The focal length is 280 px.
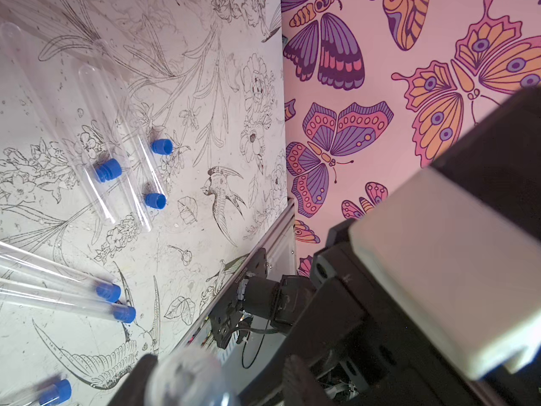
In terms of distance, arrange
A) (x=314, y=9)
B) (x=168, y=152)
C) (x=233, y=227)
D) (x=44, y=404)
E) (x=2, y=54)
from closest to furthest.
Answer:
(x=2, y=54), (x=44, y=404), (x=168, y=152), (x=233, y=227), (x=314, y=9)

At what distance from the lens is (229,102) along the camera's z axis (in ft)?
1.416

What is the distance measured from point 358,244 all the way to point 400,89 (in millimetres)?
610

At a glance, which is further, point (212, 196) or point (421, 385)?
point (212, 196)

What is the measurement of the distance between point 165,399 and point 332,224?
70.9 cm

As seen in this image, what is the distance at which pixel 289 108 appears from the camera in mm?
686

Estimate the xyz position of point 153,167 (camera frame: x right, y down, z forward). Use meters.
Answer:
(-0.128, -0.036, 0.294)

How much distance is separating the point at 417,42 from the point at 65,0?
561mm

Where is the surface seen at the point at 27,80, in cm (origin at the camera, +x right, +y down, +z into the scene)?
(-16.9, -8.1, 17.5)

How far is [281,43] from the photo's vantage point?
0.629 meters

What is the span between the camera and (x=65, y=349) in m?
0.217

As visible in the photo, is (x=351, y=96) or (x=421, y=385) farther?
(x=351, y=96)

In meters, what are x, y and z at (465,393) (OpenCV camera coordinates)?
(0.064, 0.060, 0.107)

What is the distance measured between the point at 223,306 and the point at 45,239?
12.10 inches

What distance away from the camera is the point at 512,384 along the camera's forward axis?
0.361ft

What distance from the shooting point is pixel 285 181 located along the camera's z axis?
699 mm

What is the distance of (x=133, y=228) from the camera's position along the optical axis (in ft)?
0.908

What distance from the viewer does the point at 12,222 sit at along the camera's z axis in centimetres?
17.3

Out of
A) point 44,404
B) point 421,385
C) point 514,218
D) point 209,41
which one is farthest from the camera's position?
point 209,41

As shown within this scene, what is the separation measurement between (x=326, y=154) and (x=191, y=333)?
0.478m

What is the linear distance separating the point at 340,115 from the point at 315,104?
0.059 m

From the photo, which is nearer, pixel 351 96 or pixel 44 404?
pixel 44 404

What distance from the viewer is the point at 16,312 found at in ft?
0.587
